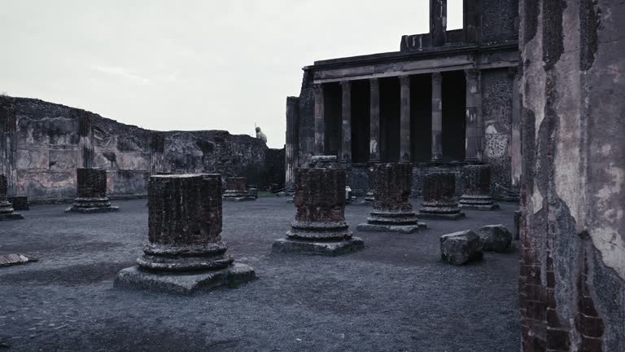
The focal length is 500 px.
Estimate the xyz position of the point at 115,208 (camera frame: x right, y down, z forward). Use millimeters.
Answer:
(-5450, 891, 13961)

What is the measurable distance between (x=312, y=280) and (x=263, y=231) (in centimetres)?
429

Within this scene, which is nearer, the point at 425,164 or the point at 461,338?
the point at 461,338

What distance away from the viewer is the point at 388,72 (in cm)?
2172

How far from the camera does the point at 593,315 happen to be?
2209 mm

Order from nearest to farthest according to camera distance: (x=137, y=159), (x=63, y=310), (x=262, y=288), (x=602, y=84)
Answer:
1. (x=602, y=84)
2. (x=63, y=310)
3. (x=262, y=288)
4. (x=137, y=159)

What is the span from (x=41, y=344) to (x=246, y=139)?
2324 cm

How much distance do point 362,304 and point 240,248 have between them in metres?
3.39

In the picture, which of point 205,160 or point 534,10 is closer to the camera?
point 534,10

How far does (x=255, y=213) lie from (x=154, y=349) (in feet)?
33.4

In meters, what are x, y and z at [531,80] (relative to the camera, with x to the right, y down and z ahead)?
(1.12, -0.49, 2.57)

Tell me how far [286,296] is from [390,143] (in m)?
22.0

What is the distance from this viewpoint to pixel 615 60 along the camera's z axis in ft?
7.14

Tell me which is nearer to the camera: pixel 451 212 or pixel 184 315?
pixel 184 315

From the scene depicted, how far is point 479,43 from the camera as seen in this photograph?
829 inches

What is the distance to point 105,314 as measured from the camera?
12.6ft

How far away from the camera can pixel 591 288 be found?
2213mm

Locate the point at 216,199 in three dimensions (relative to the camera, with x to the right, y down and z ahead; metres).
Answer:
(-1.01, 0.25, 5.32)

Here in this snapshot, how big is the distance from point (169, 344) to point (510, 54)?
763 inches

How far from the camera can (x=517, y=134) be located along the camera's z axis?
1920 centimetres

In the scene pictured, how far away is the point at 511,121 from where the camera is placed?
64.5ft

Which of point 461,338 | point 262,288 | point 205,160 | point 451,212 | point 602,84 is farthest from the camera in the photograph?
point 205,160

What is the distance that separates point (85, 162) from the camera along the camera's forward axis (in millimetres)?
16984
